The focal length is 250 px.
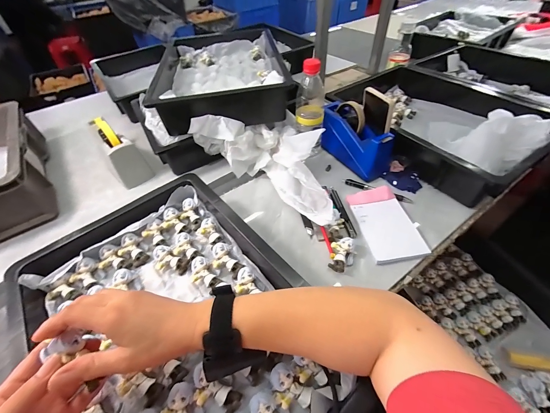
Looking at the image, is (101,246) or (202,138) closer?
(101,246)

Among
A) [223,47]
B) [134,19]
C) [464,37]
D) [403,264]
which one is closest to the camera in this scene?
[403,264]

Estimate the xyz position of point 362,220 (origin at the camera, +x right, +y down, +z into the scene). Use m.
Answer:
(0.166, 0.026, 0.468)

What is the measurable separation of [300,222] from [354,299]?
25.2cm

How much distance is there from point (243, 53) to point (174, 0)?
5.011ft

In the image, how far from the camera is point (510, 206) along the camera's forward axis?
92.7cm

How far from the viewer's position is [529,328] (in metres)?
0.541

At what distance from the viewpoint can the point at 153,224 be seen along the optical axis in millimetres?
443

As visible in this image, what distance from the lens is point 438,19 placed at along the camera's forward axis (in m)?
1.079

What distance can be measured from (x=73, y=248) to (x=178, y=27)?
6.881ft

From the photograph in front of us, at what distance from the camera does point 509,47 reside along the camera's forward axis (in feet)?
3.264

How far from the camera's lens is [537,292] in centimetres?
56.9

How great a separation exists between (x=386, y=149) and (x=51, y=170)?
92.1cm

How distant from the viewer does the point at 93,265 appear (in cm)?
41.5

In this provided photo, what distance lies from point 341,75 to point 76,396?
103.3cm

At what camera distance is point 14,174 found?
0.494 meters

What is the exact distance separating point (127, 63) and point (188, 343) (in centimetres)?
127.7

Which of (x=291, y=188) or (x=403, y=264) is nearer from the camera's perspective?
(x=403, y=264)

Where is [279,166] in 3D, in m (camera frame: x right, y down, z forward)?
(0.010, -0.088, 0.548)

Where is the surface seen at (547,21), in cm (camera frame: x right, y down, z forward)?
(115.1, -77.9, 104.1)

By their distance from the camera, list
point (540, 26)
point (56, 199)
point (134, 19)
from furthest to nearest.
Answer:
point (134, 19), point (540, 26), point (56, 199)

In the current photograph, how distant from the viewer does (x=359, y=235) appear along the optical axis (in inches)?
17.76

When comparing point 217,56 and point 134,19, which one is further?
point 134,19
